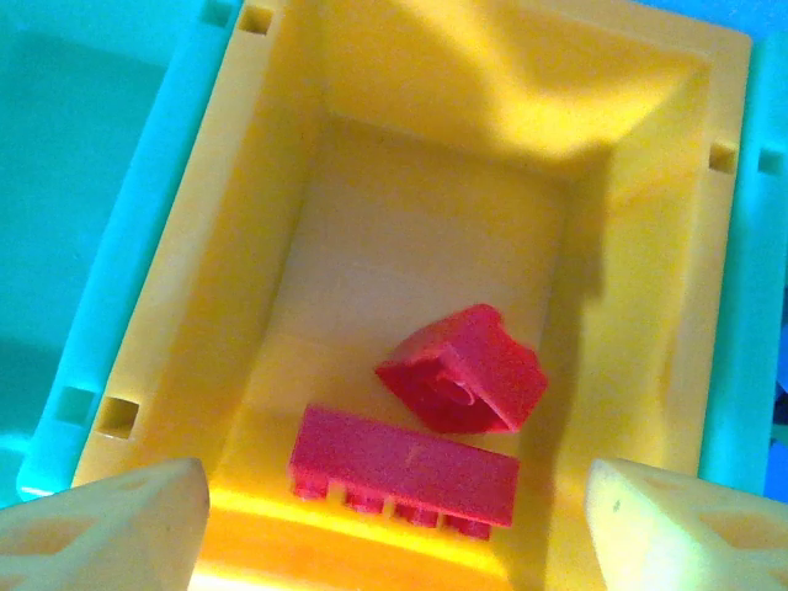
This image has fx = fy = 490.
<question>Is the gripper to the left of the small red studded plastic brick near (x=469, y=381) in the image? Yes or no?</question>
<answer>Yes</answer>
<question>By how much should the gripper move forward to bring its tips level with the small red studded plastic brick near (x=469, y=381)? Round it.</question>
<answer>4cm</answer>
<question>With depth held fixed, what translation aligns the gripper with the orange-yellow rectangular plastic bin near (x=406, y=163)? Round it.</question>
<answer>Right 0cm; up 4cm</answer>
